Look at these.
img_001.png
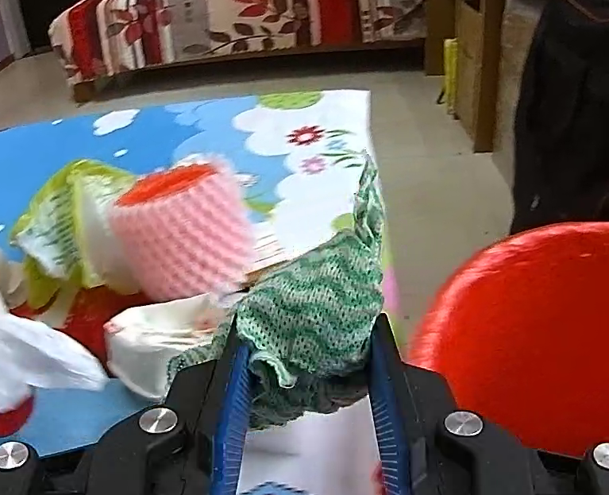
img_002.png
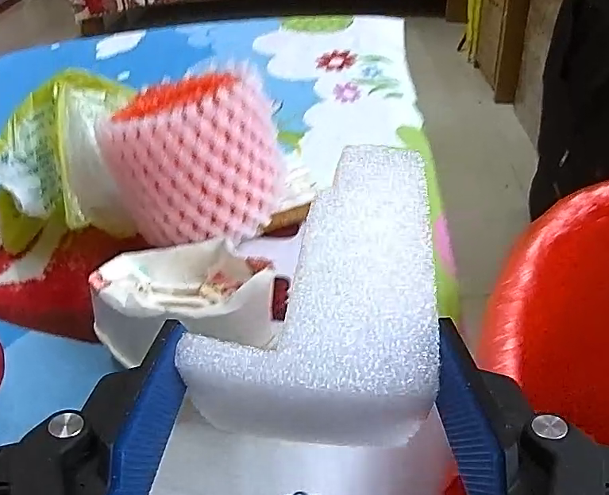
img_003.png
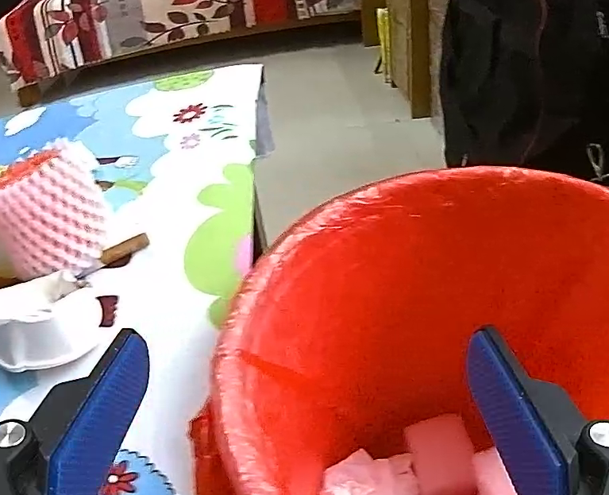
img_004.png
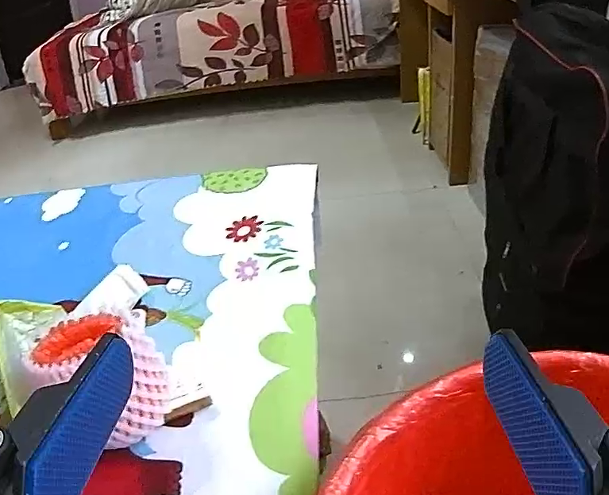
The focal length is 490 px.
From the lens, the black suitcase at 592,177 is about 58.7 centimeters away.
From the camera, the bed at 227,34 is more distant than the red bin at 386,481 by 181.8 centimeters.
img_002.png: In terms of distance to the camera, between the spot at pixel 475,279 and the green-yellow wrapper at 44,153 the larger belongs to the spot at pixel 475,279.
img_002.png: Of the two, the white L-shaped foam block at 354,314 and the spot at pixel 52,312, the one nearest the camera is the white L-shaped foam block at 354,314.
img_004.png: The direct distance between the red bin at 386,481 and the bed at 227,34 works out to 216.5 centimeters.
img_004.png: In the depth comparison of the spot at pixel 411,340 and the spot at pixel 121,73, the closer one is the spot at pixel 411,340.
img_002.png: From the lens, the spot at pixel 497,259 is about 104.5 centimeters away.
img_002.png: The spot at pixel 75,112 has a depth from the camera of 22.4 centimeters.
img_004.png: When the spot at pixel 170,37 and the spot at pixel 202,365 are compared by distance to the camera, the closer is the spot at pixel 202,365.
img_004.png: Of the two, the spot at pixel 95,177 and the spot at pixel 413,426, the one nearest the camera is the spot at pixel 413,426.
